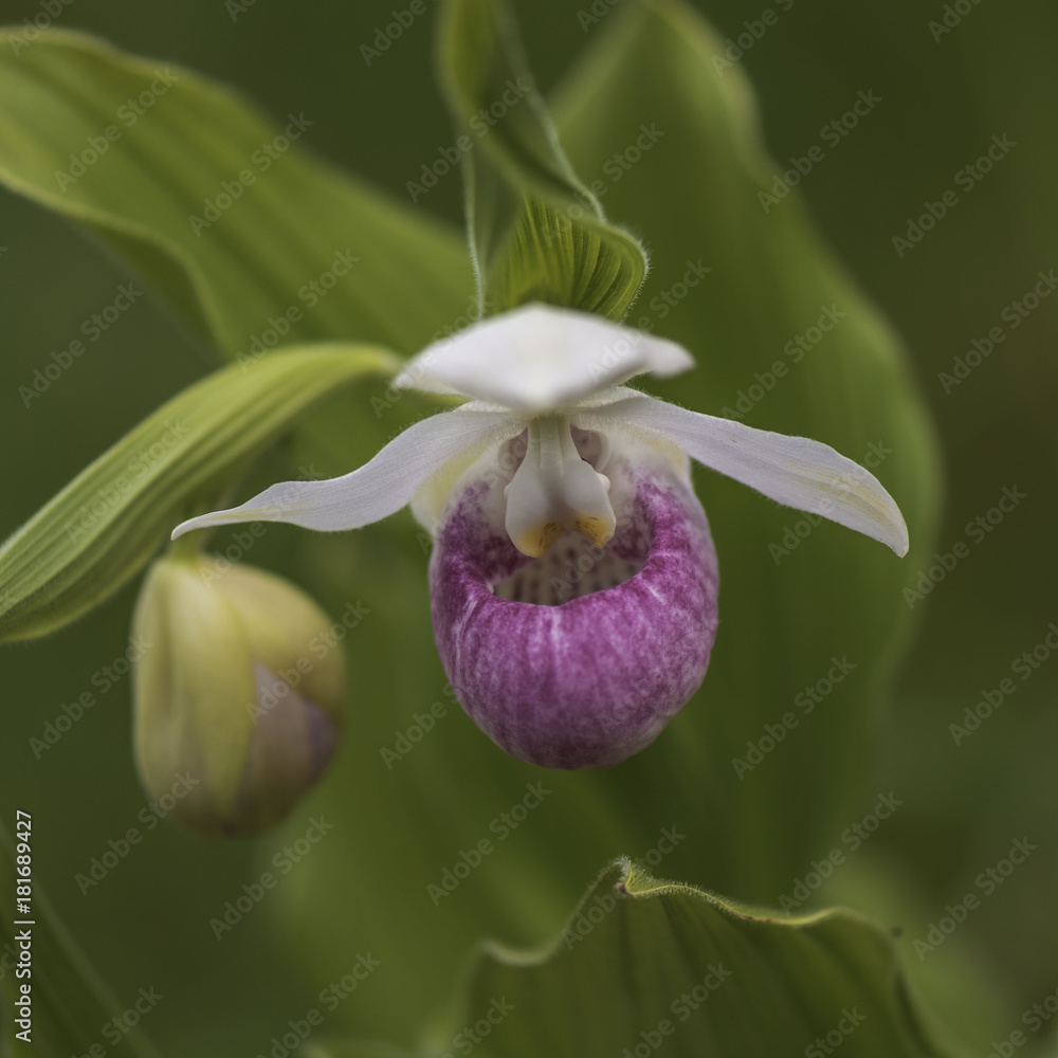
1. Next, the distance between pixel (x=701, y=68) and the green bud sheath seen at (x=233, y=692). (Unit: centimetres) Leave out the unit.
10.5
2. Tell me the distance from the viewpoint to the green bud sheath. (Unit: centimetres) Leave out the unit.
18.3
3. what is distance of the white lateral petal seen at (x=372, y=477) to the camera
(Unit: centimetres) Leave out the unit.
15.9
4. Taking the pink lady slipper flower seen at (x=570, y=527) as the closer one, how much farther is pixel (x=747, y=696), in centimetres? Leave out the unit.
4.7
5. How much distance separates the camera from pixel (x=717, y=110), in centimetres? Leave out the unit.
21.5
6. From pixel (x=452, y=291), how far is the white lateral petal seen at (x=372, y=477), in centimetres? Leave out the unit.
6.4
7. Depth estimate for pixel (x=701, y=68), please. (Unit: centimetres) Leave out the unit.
21.6
